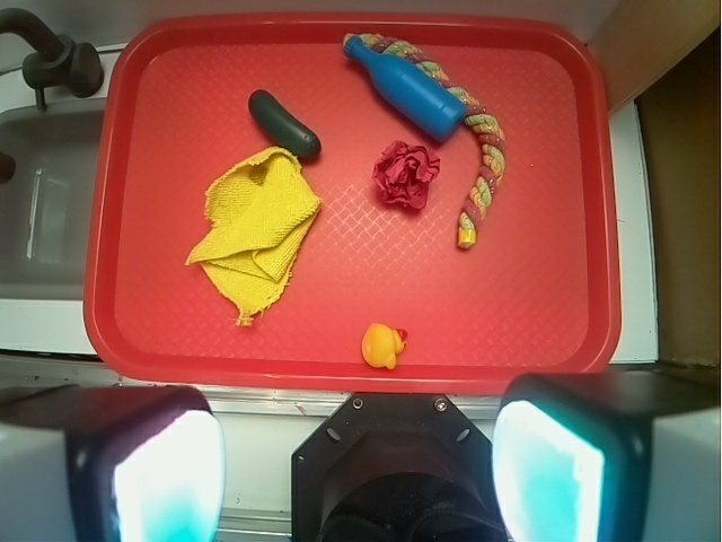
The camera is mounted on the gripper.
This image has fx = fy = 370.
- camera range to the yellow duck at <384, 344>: 26.5 cm
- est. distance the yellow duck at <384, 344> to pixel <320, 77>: 22.6 cm
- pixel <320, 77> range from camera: 30.8 cm
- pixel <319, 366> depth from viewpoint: 28.4 cm
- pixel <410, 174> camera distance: 26.2 cm
